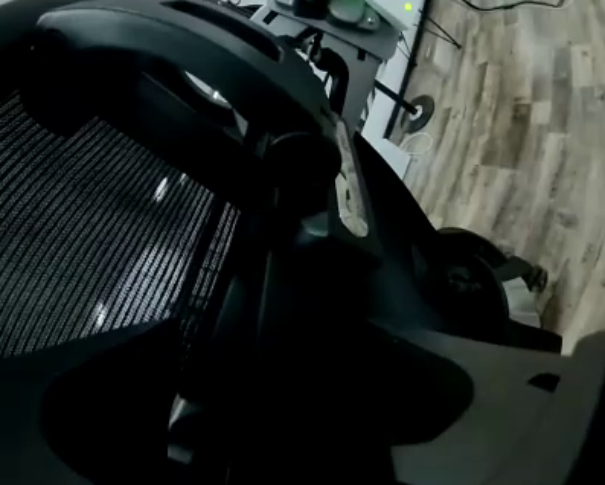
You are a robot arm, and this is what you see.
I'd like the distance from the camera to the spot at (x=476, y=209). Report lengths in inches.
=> 52.9
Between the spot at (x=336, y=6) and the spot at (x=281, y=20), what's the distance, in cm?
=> 4.3
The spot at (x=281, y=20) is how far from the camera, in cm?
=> 12.8
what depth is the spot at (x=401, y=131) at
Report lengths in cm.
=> 211.2
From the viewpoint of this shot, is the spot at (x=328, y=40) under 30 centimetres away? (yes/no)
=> yes
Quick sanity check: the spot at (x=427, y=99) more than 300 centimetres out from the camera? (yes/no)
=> no
